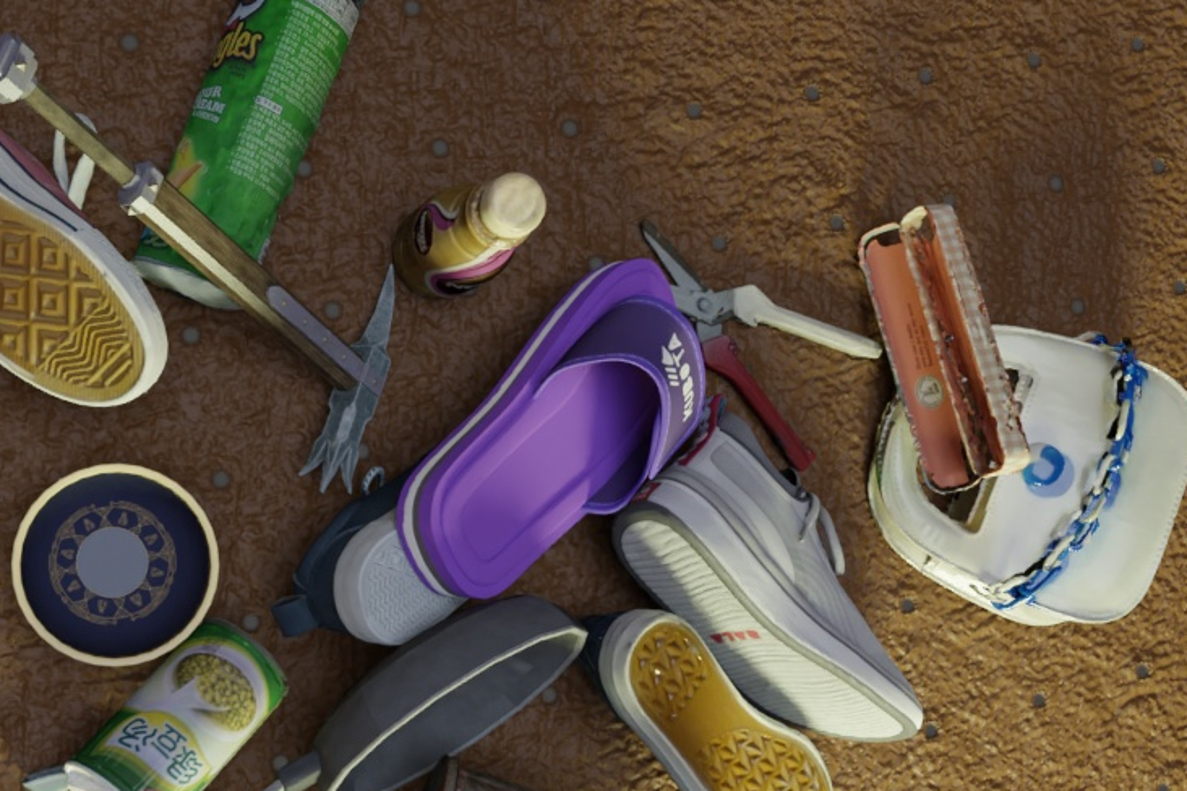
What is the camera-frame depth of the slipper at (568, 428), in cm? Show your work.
Opposite edges: (671, 289), (419, 578)
Real size across the line of sight ≈ 22.1 cm
Apparent size = sqrt((671 - 419)^2 + (578 - 289)^2) = 383 px
Focal length ≈ 1490 px
Depth = focal length * real size / apparent size = 1490 * 22.1 / 383 = 86.0 cm
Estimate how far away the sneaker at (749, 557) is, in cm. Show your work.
Opposite edges: (663, 469), (914, 737)
Real size across the line of sight ≈ 23.6 cm
Apparent size = sqrt((914 - 663)^2 + (737 - 469)^2) = 367 px
Depth = focal length * real size / apparent size = 1490 * 23.6 / 367 = 95.8 cm
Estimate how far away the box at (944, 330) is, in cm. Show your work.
Opposite edges: (903, 215), (980, 481)
Real size across the line of sight ≈ 18.1 cm
Apparent size = sqrt((980 - 903)^2 + (481 - 215)^2) = 277 px
Depth = focal length * real size / apparent size = 1490 * 18.1 / 277 = 97.4 cm
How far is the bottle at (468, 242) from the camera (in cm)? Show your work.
Opposite edges: (398, 277), (539, 183)
Real size across the line of sight ≈ 9.7 cm
Apparent size = sqrt((539 - 398)^2 + (277 - 183)^2) = 169 px
Depth = focal length * real size / apparent size = 1490 * 9.7 / 169 = 85.5 cm
